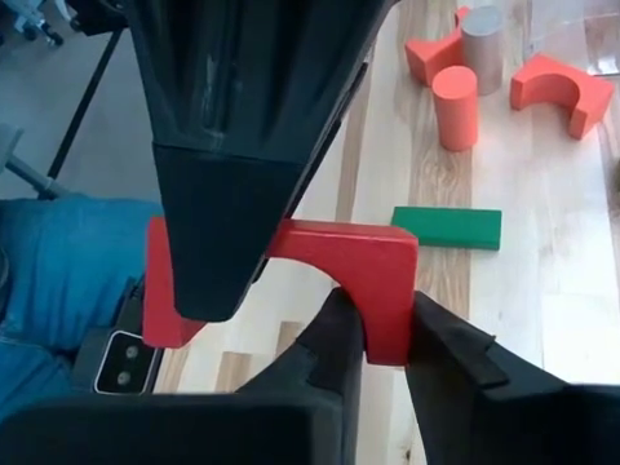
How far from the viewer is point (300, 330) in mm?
304

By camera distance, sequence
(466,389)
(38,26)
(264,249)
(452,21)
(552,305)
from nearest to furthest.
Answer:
(466,389)
(264,249)
(552,305)
(452,21)
(38,26)

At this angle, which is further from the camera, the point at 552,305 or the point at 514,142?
the point at 514,142

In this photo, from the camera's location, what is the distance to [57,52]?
2.235 m

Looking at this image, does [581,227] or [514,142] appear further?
[514,142]

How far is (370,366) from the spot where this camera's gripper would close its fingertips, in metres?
0.181

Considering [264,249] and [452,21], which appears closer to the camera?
[264,249]

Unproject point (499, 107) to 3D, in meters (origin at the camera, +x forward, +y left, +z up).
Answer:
(0.321, -0.151, 0.099)

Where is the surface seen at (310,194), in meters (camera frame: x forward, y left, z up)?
(0.353, -0.001, 0.032)

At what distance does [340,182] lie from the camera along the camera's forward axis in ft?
1.137

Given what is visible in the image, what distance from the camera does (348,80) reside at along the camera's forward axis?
71 millimetres

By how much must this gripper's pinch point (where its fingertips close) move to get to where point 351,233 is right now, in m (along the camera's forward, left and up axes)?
(-0.017, 0.010, 0.019)

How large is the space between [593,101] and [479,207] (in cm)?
10.1

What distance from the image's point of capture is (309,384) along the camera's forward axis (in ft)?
0.195

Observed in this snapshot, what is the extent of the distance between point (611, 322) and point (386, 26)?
327 mm

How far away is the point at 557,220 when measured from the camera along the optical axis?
0.268m

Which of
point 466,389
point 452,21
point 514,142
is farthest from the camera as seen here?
point 452,21

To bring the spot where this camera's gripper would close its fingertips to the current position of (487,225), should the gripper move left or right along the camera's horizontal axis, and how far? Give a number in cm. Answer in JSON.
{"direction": "right", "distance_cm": 10.0}

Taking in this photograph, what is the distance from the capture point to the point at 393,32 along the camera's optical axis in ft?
1.309

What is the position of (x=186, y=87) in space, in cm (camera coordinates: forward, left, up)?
(7.3, 2.1, 2.5)

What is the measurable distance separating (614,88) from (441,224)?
16.9 centimetres

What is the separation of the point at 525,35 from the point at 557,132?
105mm

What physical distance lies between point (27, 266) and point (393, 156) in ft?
2.198

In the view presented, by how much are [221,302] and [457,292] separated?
0.717 ft

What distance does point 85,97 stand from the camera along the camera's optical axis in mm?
1960

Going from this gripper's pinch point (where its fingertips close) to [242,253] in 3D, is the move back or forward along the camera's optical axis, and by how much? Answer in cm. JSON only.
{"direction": "back", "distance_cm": 2.3}

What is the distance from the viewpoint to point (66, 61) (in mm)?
2157
